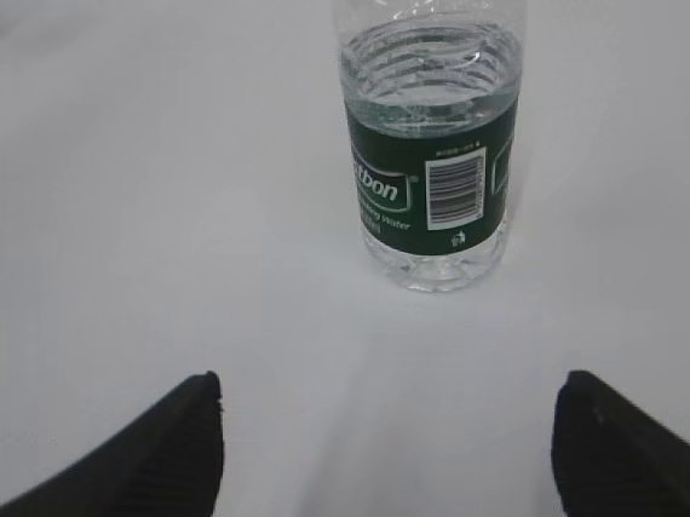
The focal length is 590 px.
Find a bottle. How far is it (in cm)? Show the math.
Position in the image: (432, 159)
Edge pixels: (350, 145), (512, 145)
Apparent span = 512 - 350 = 162 px
Physical span ≈ 5.6 cm
Depth = focal length * physical span / apparent span = 590 * 5.6 / 162 = 20.4 cm
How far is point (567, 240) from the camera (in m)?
0.258
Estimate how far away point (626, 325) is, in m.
0.225
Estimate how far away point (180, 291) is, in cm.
25.5
